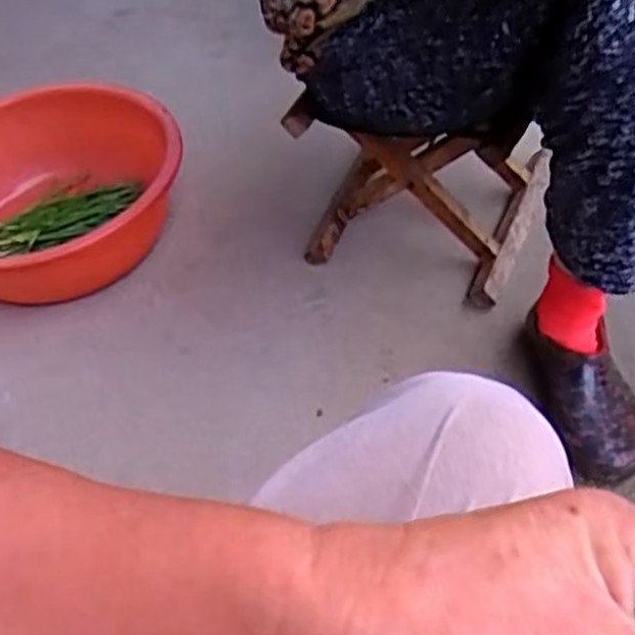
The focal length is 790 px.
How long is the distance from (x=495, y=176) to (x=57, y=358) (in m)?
0.628

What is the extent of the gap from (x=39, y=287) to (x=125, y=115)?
298 mm

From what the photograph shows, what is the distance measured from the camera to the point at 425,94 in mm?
709

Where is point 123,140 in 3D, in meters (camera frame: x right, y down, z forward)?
(-0.283, -0.257, 1.150)

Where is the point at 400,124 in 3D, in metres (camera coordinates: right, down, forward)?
(0.081, -0.189, 0.776)

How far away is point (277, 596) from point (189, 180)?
0.991m

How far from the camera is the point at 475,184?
41.90 inches

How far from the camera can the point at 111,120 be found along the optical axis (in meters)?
1.150

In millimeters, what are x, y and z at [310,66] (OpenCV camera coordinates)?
(-6, -239, 756)

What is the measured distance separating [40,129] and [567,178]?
0.838 meters

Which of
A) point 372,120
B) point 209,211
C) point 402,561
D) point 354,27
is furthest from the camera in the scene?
point 209,211

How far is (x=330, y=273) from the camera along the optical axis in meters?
1.007

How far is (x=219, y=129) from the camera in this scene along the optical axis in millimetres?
1161

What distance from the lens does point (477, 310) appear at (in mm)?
941

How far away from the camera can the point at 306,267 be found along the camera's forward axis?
102.3cm

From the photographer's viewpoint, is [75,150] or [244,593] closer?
[244,593]

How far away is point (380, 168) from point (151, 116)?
0.333m

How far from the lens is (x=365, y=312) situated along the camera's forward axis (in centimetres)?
95.7

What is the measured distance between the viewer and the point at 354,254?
1004 millimetres

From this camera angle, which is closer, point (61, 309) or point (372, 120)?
point (372, 120)

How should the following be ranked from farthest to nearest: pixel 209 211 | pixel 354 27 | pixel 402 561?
pixel 209 211
pixel 354 27
pixel 402 561

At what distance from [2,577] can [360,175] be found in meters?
0.918

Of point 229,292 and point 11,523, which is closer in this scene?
point 11,523
